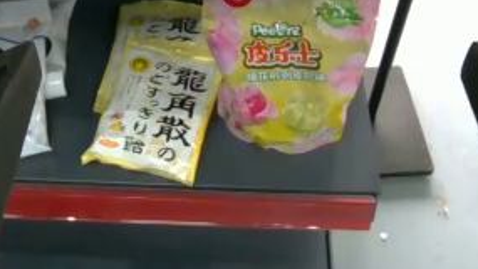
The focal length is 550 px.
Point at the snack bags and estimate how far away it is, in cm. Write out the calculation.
Position in the image: (166, 98)
Edges: (112, 96), (208, 121)
Span in the image = √((208 − 112)² + (121 − 96)²) = 99 px
Real span ≈ 12.0 cm
Depth = focal length × real span ÷ span in the image = 550 × 12.0 ÷ 99 = 66.7 cm
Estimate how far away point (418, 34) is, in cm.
140.1
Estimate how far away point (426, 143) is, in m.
1.199
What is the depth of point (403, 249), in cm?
106.4
